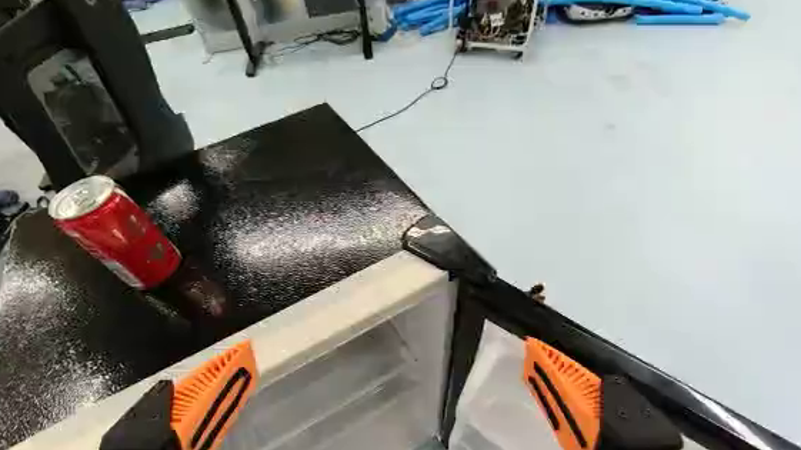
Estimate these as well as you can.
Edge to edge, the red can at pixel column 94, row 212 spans 5.7 cm.
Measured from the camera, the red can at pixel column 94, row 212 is 27.9 cm away.
